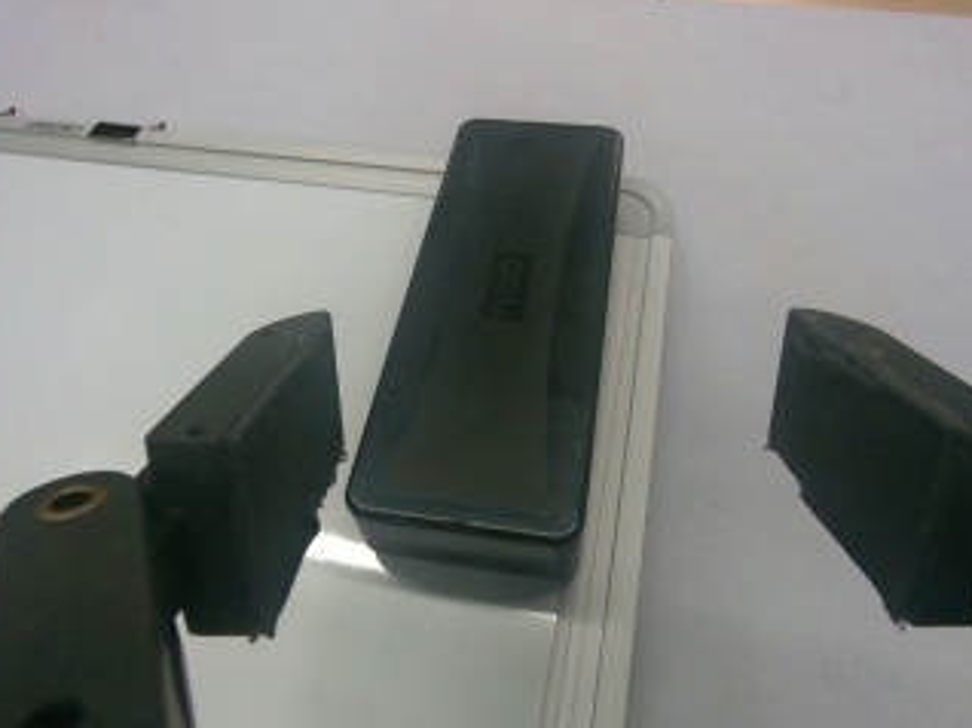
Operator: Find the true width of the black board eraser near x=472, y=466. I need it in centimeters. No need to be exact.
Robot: 5cm
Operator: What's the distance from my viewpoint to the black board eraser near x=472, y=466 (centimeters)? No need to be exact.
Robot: 14cm
